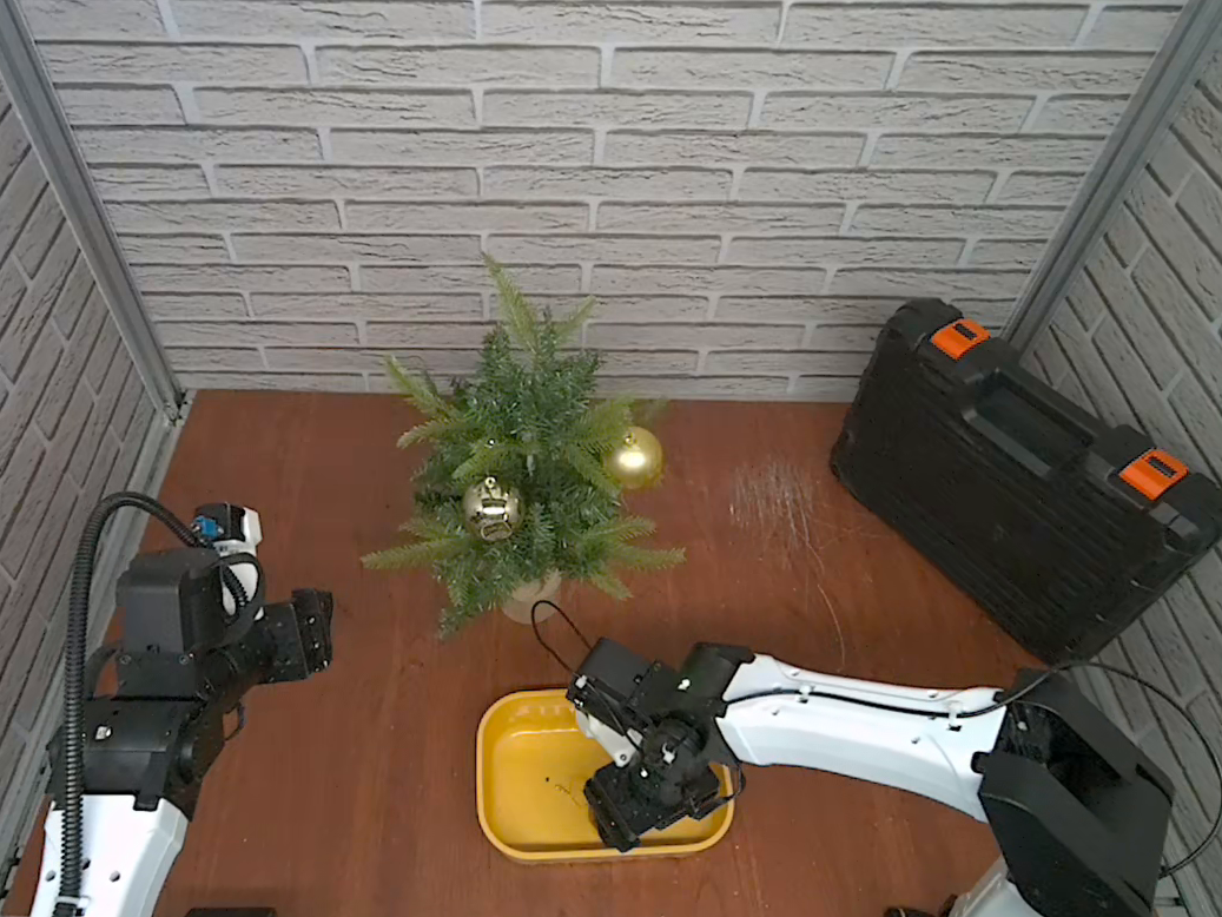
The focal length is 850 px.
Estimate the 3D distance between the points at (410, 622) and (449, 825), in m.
0.240
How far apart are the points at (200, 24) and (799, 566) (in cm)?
89.7
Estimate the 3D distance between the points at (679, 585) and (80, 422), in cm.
75.5
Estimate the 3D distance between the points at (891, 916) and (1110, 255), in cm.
78.5
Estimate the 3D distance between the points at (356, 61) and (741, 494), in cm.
69.3
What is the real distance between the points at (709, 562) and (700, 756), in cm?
46.3
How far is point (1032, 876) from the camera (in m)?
0.468
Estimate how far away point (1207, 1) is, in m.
0.826
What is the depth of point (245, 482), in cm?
113.8
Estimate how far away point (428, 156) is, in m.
0.987
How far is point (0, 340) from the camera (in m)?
0.878
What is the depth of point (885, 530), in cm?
108.6
